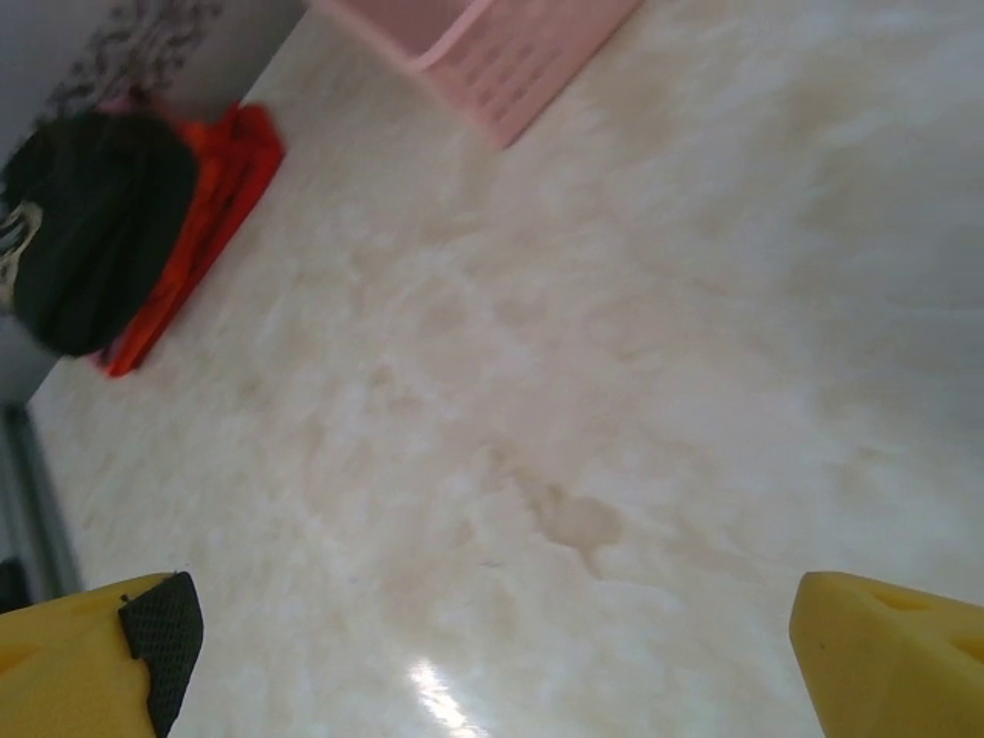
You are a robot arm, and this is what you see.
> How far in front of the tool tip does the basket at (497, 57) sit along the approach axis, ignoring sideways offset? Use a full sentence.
The fingertips would draw level with the basket at (497, 57) after a forward move of 10.9 in.
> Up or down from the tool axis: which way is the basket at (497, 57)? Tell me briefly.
Move the gripper up.
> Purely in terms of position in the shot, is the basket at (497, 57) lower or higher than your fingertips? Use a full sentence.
The basket at (497, 57) is higher in the shot.
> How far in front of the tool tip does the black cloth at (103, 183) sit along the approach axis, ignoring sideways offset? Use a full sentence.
The fingertips would draw level with the black cloth at (103, 183) after a forward move of 14.1 in.
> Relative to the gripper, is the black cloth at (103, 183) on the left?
Yes
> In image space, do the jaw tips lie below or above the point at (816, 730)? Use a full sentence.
The jaw tips appear above the point at (816, 730) in the picture.
